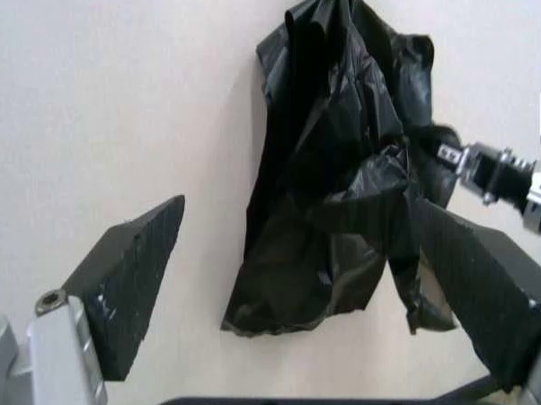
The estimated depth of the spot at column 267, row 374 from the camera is 54.5 centimeters.
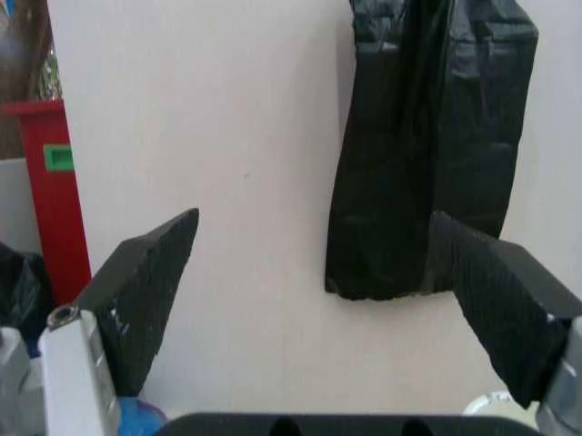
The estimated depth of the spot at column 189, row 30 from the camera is 44.5 centimeters.
